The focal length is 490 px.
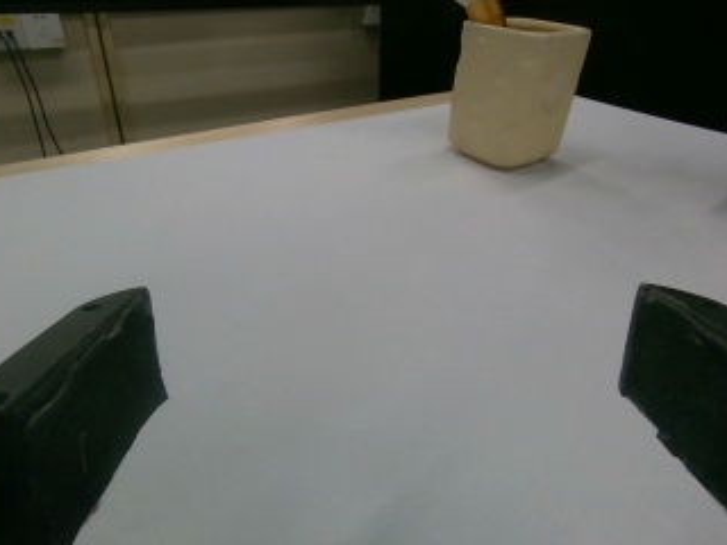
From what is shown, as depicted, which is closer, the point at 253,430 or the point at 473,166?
the point at 253,430

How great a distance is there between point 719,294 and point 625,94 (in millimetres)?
754

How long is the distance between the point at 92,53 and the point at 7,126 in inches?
11.20

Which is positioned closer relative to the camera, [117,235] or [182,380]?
[182,380]

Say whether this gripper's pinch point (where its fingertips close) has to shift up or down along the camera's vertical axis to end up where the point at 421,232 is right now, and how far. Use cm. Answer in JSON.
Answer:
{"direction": "up", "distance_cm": 3.4}

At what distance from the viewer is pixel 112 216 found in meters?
0.32

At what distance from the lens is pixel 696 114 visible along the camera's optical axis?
0.82m

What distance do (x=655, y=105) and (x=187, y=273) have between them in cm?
89.3

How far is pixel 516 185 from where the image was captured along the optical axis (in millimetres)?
406

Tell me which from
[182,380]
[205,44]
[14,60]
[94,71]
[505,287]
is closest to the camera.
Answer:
[182,380]

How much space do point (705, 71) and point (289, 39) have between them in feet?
3.88

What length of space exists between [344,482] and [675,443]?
0.12 m

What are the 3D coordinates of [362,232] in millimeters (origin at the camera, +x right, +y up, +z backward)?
(-1, 26, -322)

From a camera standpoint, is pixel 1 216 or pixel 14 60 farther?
pixel 14 60

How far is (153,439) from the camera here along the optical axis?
180 millimetres

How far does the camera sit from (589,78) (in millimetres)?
960

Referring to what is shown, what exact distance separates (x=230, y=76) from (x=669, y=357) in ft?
5.36

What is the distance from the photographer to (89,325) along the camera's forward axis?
0.07 metres

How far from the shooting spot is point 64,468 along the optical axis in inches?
2.46

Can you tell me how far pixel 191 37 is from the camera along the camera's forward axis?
1.40 m

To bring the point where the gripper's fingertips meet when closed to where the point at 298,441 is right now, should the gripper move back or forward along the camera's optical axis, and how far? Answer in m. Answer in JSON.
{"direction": "forward", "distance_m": 0.071}

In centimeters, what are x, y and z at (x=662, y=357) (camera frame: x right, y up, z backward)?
(5.1, -1.5, -8.6)

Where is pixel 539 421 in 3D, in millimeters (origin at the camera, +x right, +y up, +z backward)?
(71, -60, -201)

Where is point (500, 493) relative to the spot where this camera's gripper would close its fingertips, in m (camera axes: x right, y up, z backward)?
(0.043, -0.069, -0.059)

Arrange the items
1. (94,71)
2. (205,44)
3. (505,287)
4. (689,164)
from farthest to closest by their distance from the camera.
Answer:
(205,44) → (94,71) → (689,164) → (505,287)

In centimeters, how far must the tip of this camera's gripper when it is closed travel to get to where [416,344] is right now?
12.6

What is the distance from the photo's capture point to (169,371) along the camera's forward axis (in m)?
0.21
